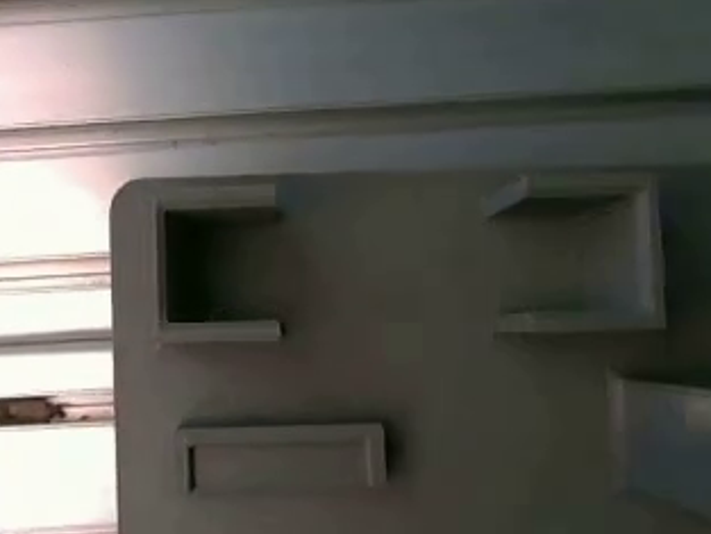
Next, the distance between the spot at pixel (430,44) and the grey fixture plate at (489,469). No need to be exact.
5in.

Determine whether the spot at pixel (430,44) or the spot at pixel (643,221) is closer to the camera.
The spot at pixel (643,221).

What's the range from the camera to the grey fixture plate at (489,469)? No need to be exact.
10in.

Using depth, how far is the spot at pixel (394,196) from the spot at pixel (135,335)? No need to be exact.
3in.

depth from camera for the spot at pixel (135,335)
No need to be exact.
10in.

